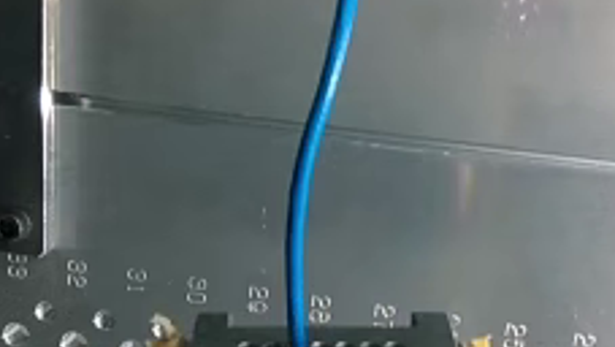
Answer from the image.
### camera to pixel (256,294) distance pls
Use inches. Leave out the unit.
10.0

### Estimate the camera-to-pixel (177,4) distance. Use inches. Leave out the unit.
9.5

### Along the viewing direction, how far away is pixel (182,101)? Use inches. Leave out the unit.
9.7

